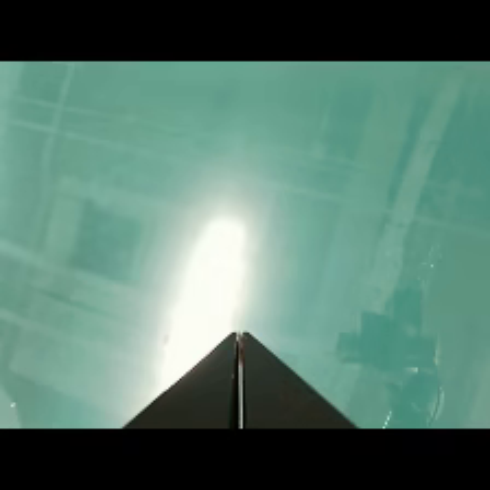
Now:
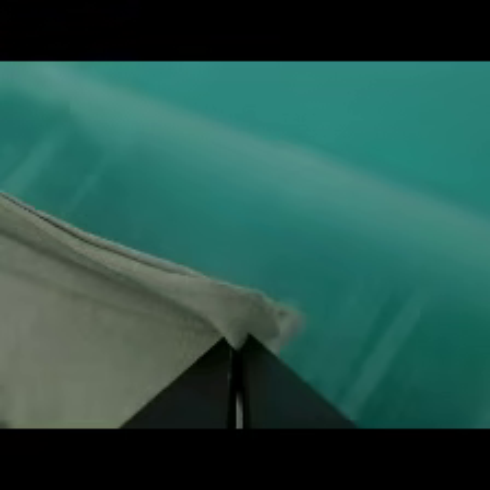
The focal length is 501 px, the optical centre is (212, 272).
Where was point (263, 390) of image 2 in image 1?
on the gripper
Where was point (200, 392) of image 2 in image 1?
on the gripper
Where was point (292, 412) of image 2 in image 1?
on the gripper
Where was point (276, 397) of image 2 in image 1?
on the gripper
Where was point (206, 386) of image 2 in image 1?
on the gripper
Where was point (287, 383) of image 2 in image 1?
on the gripper
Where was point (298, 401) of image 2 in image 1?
on the gripper
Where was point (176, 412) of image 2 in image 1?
on the gripper
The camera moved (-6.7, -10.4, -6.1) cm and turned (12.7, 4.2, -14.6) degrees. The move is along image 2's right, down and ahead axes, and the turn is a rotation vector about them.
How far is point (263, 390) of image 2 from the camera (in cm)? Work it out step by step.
In image 1: it moves with the camera, so can't triangulate
Depth ≈ 12.4 cm
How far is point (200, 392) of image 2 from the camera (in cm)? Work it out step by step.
In image 1: it moves with the camera, so can't triangulate
Depth ≈ 12.0 cm
